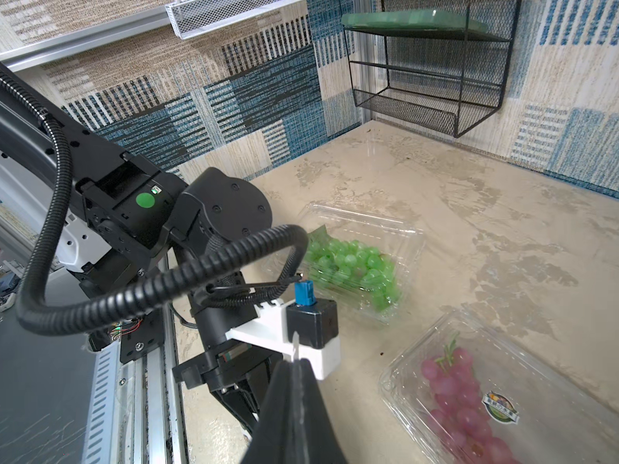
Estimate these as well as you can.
Tell me how far into the scene the round label @ (502, 406) sits, measured from the camera.
A. 28.5 centimeters B. 15.3 centimeters
Answer:
A
For this image, determine the depth of the surface at (561, 412).
A. 45.9 centimeters B. 125.8 centimeters C. 75.9 centimeters D. 27.7 centimeters
Answer:
D
which is deeper the surface at (409, 415) or the surface at (317, 50)
A. the surface at (409, 415) B. the surface at (317, 50)
Answer:
B
Relative to the camera, is the surface at (282, 125) nearer than the surface at (585, 435)?
A. Yes B. No
Answer:
B
Tell me the distance from the viewpoint to the surface at (195, 442).
A. 22.4 centimeters B. 31.6 centimeters
Answer:
B
dist the surface at (39, 398) to the surface at (282, 125)?
A. 76.4 centimeters B. 37.2 centimeters C. 156.9 centimeters
Answer:
A
Taking depth into account, what's the distance between the round label @ (502, 406) and the surface at (409, 415)?
A. 17.3 centimeters B. 32.5 centimeters C. 9.2 centimeters D. 4.9 centimeters
Answer:
C
